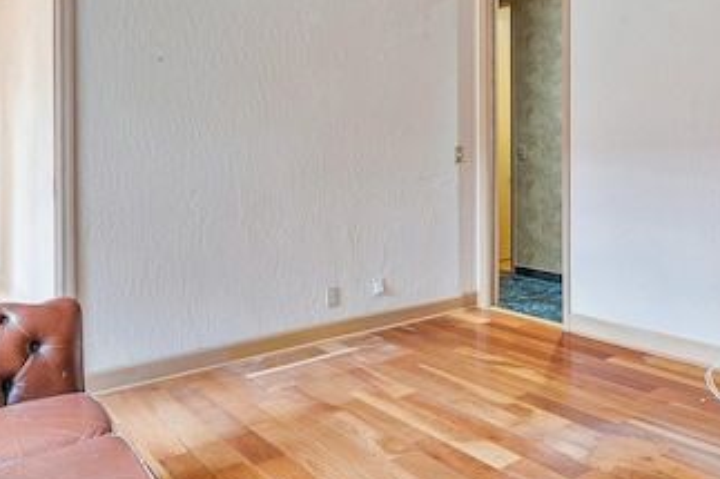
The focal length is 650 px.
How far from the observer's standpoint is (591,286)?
399 cm

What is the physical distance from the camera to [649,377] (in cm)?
328

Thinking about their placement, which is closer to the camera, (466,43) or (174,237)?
(174,237)

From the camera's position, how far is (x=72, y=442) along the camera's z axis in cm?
193

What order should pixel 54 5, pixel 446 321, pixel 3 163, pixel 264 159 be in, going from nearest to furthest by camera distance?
pixel 54 5, pixel 264 159, pixel 446 321, pixel 3 163

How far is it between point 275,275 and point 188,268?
0.51 metres

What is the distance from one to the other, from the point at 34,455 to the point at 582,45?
3458mm

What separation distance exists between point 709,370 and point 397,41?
108 inches

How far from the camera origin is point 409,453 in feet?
8.74

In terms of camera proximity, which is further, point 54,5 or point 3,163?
point 3,163

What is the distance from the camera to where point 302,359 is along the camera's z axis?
3.85 m

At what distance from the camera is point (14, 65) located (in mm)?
5329

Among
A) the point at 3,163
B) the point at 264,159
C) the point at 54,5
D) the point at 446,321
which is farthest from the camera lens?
the point at 3,163

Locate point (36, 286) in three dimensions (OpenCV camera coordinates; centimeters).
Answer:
(-191, 25, 436)

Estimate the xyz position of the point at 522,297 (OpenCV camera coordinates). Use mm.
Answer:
(1329, 455, 5188)

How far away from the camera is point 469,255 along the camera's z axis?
480 centimetres

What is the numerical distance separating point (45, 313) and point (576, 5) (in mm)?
3309

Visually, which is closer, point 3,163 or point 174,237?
point 174,237

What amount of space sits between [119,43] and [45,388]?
181 centimetres

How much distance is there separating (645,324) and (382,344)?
1.57 metres

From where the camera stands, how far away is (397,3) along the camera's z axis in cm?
424

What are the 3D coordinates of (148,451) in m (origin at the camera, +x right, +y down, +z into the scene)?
(-0.80, 0.81, 2.84)

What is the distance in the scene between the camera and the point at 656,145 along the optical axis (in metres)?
3.52
